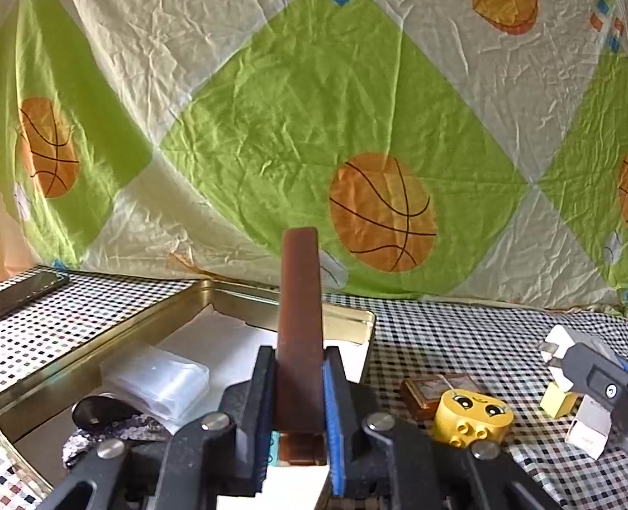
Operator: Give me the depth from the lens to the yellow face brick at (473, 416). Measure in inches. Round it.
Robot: 8 in
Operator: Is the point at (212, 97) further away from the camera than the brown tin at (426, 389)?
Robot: yes
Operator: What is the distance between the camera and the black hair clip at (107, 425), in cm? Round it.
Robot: 16 cm
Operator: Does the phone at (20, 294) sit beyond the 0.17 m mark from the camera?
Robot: yes
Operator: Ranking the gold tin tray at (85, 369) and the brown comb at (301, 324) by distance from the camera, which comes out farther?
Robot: the gold tin tray
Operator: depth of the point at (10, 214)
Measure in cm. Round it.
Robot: 42 cm
